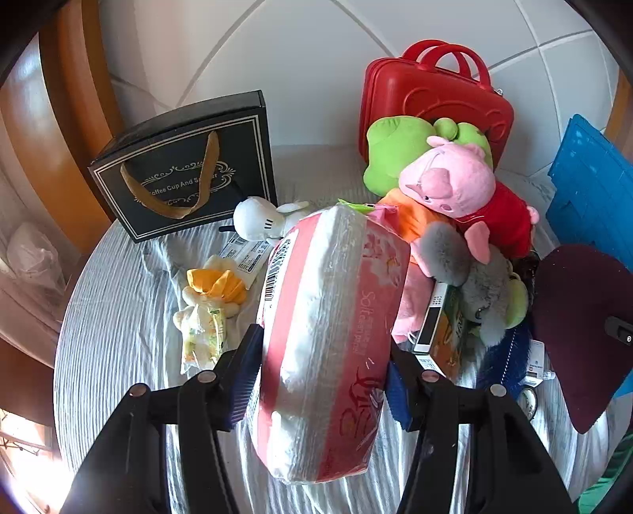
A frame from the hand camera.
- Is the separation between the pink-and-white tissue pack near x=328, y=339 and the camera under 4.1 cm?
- Nope
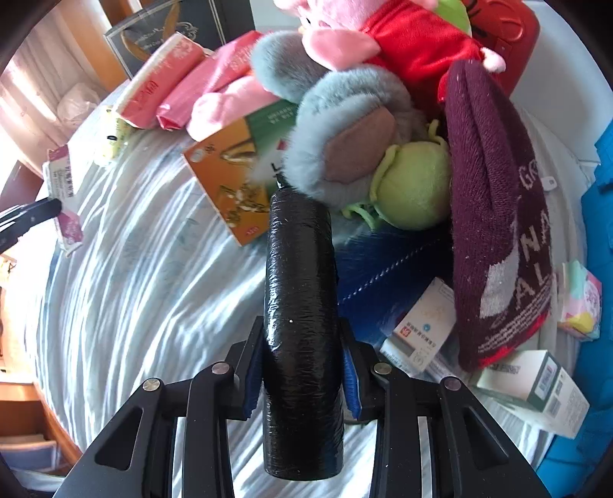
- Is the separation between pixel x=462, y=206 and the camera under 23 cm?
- Yep
